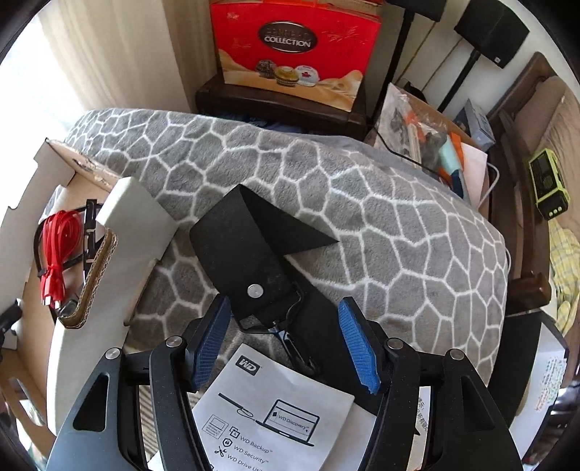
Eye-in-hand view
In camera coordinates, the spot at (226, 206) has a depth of 12.4 cm.
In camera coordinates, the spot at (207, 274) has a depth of 12.2 cm.
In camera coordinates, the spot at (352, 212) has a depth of 15.2 cm.
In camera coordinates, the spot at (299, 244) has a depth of 14.3 cm.
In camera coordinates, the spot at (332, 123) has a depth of 44.4 cm.
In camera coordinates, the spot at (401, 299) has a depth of 13.6 cm.
